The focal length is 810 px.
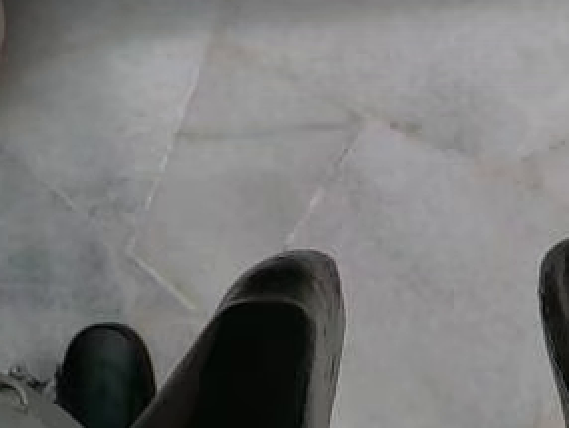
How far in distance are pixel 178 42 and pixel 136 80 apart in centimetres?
4.6

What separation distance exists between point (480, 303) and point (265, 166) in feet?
0.687

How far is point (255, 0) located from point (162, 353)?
29.6 centimetres

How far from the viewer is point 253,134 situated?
66.4 cm

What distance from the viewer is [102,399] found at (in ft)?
2.079

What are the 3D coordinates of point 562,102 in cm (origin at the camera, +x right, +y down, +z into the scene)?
(23.5, -9.5, 65.6)

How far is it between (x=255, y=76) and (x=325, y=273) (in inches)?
22.99

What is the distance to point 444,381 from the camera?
0.649 m

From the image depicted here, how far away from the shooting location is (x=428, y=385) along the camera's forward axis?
0.650m

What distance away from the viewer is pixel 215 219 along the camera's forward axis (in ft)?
2.169

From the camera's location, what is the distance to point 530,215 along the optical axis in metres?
0.651

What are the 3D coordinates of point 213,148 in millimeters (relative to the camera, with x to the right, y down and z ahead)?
(-56, -53, 664)

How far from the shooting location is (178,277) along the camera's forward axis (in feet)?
2.166

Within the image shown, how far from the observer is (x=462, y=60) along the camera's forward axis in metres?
0.660

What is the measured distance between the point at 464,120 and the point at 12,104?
36.5 cm

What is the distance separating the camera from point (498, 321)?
0.649 m

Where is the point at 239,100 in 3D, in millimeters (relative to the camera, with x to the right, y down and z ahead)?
(-35, -93, 666)

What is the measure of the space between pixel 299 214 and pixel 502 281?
0.177 m
